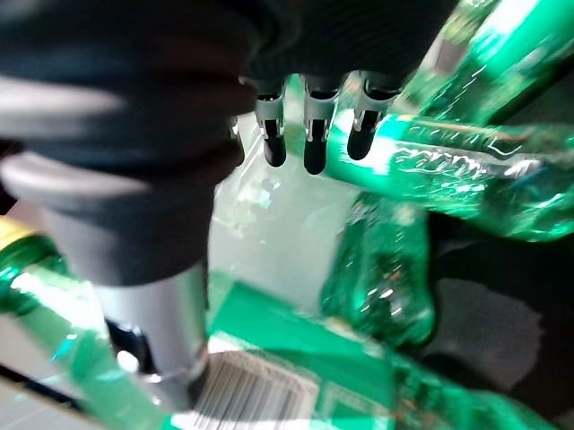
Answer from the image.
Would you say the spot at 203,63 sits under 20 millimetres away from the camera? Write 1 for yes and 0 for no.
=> 0
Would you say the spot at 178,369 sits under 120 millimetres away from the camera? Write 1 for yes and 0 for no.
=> 1
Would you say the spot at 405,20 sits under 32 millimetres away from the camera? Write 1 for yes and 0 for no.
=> 0
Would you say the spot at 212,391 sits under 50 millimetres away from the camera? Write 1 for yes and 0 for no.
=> 0
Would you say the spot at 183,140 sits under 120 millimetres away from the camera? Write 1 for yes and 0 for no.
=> 1
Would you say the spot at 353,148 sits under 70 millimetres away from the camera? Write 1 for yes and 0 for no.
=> 0
